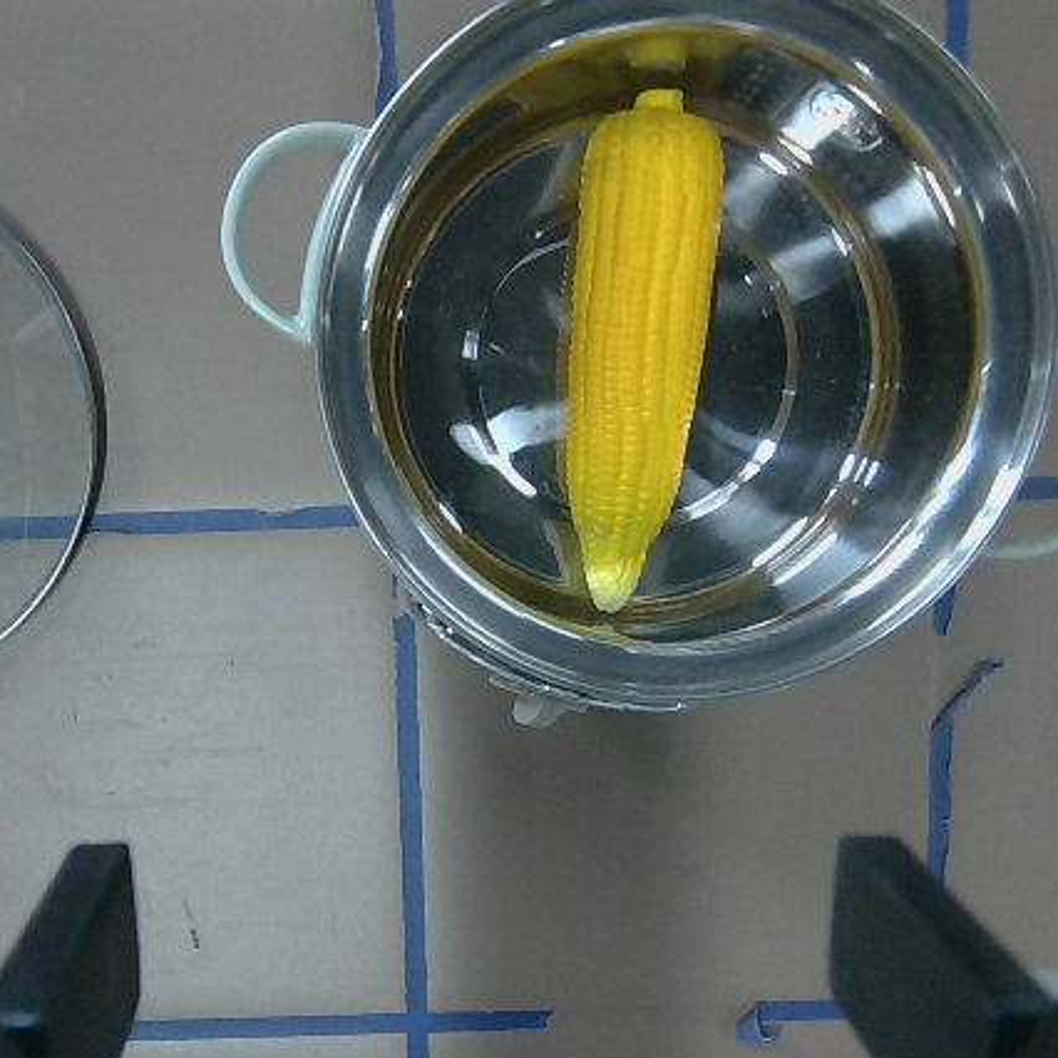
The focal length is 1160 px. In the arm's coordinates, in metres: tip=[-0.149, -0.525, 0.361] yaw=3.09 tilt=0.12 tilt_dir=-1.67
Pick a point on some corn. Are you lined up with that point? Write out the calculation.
Corn: pixel (651, 167)
Spot straight below the gripper: (444, 644)
Error right in the picture ≈ 0.075 m
Error up in the picture ≈ 0.162 m
Picture right, in the arm's axes = (cos(yaw), sin(yaw)) = (cos(3.09), sin(3.09)) = (-0.999, 0.052)
Picture up, in the arm's axes = (-sin(yaw), cos(yaw)) = (-0.052, -0.999)
Move = error right × picture right + error up × picture up = 0.075 × (-0.999, 0.052) + 0.162 × (-0.052, -0.999) = (-0.083, -0.158) m
New position = tip + move = (-0.149, -0.525) + (-0.083, -0.158) = (-0.232, -0.683) m
Length of the move = √((-0.083)² + (-0.158)²) = 0.178 m
Lined up (within 0.02 m)? 0.178 ≥ 0.02, so no
